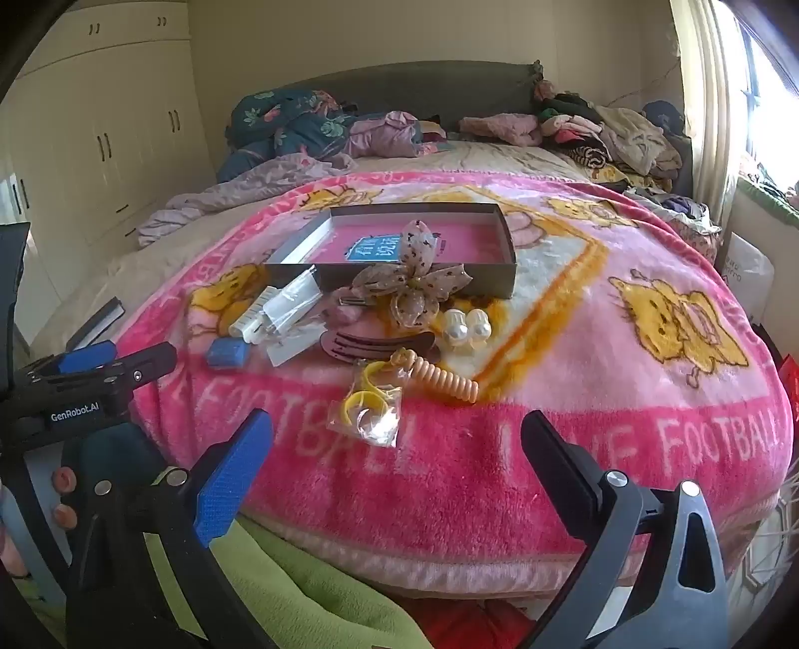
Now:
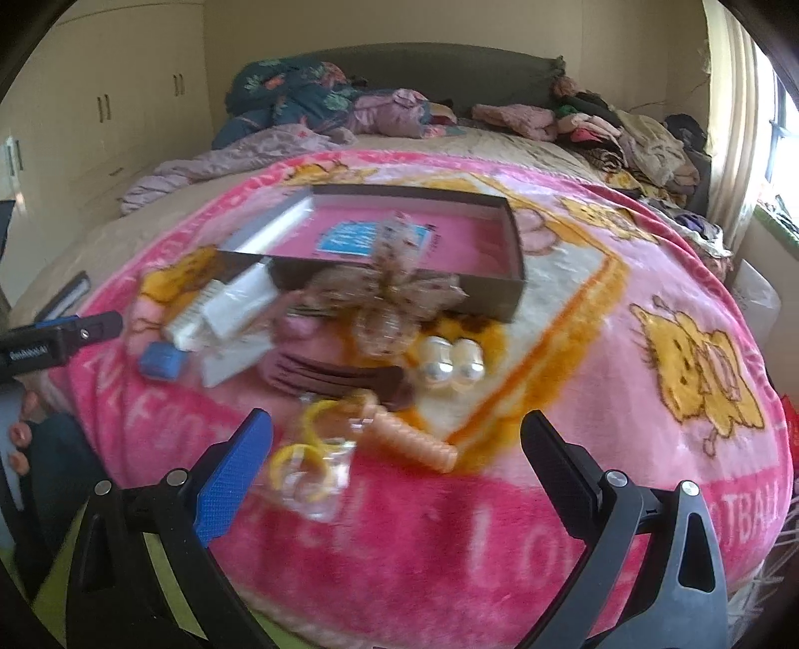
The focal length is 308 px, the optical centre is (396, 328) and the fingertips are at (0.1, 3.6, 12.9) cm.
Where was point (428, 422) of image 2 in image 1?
[455, 370]
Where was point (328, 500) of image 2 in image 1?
[388, 430]
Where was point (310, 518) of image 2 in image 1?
[375, 447]
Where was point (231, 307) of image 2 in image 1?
[286, 305]
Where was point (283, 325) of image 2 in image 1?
[336, 312]
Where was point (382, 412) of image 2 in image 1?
[422, 361]
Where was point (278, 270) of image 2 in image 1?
[320, 275]
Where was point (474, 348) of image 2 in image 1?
[482, 314]
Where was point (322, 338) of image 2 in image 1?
[365, 321]
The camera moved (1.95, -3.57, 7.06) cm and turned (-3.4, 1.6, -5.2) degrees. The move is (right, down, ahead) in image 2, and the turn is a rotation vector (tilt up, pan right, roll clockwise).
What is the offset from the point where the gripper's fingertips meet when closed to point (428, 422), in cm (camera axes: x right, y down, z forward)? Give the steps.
Same point in image 1: (455, 370)
Lens distortion: small
Corrected for the turn = (455, 370) rotated by (3.4, -1.6, 5.2) degrees = (443, 356)
Disparity in y = 356 - 422 = -66 px
Pixels from centre = 356 - 328 = 28 px
Depth = (focal length × move down - pixels from centre × move ahead) / disparity = (308 × (-3.57) - 28 × 7.06) / (-66) = (-1099.56 - 197.68) / (-66) = -1297.24 / (-66) = 19.7 cm
Right of the camera ≈ 2.2 cm
Down from the camera ≈ 6.3 cm
Offset = (right, down, depth) - fingertips = (2.2, 6.3, 19.7) - (0.1, 3.6, 12.9) = (2.1, 2.7, 6.8) cm
Between the fingers? no
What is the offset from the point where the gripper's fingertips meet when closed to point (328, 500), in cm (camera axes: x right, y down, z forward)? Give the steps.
Same point in image 1: (388, 430)
Lens distortion: too large to triangulate
Depth by eye ≈ 14.7 cm
Right of the camera ≈ -3.7 cm
Down from the camera ≈ 9.5 cm
Offset = (right, down, depth) - fingertips = (-3.7, 9.5, 14.7) - (0.1, 3.6, 12.9) = (-3.8, 5.9, 1.8) cm
Between the fingers? no
